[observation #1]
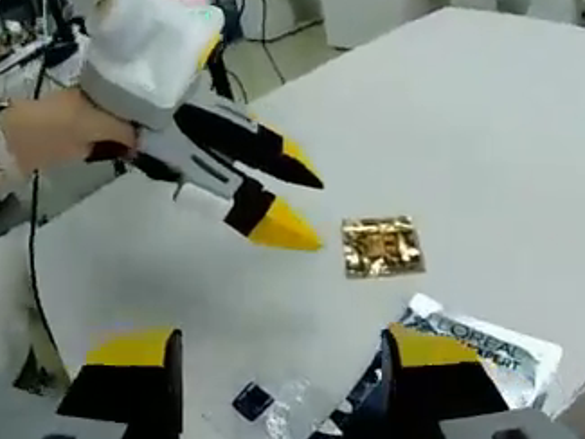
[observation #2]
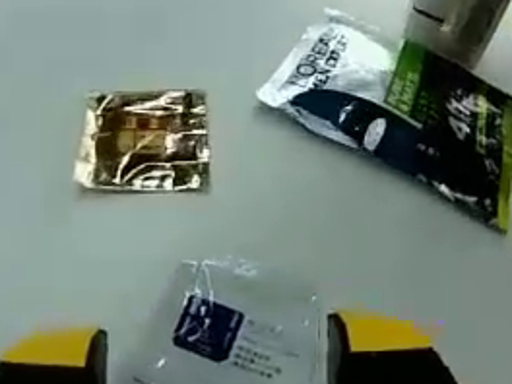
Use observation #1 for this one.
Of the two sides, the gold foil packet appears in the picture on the right.
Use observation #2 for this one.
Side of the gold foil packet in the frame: left.
